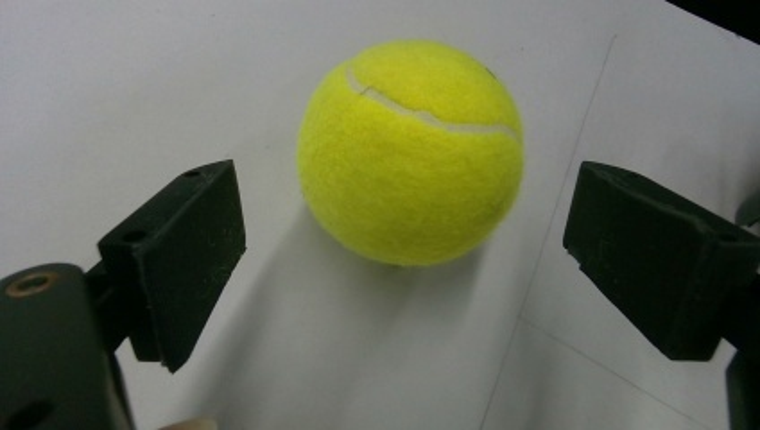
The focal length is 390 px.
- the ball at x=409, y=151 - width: 6 centimeters
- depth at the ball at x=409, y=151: 9 centimeters
